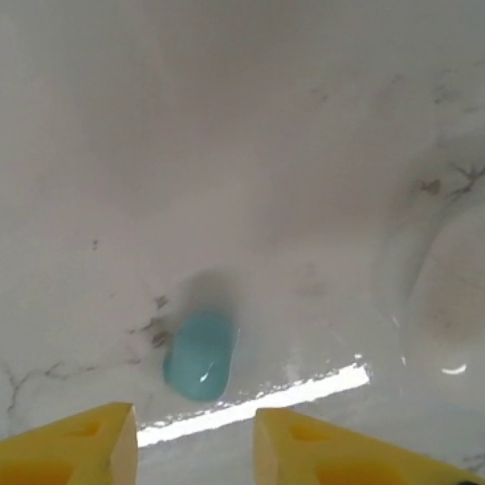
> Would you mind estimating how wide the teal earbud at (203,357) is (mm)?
14 millimeters
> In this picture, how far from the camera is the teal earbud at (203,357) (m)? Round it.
0.12 meters
